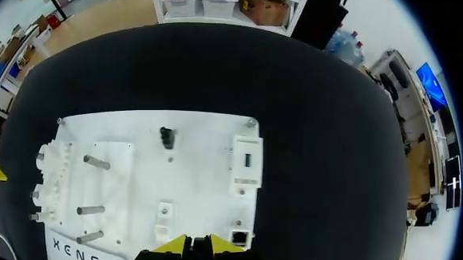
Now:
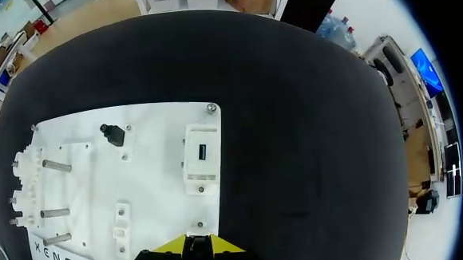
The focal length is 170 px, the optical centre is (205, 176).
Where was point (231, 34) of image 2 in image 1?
[261, 52]
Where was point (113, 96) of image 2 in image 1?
[154, 100]
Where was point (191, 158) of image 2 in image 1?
[238, 164]
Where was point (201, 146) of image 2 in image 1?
[247, 155]
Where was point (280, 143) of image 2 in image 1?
[304, 156]
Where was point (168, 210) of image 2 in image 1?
[211, 210]
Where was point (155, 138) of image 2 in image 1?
[200, 144]
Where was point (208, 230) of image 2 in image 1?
[245, 228]
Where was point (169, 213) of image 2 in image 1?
[213, 212]
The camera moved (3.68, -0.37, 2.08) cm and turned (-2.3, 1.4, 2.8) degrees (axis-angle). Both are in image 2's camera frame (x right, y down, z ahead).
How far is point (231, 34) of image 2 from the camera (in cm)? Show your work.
Same point in image 1: (261, 52)
Lens distortion: too large to triangulate
Depth by eye ≈ 17.6 cm
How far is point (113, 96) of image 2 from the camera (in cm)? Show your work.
Same point in image 1: (154, 100)
Lens distortion: too large to triangulate
Depth by eye ≈ 16.6 cm
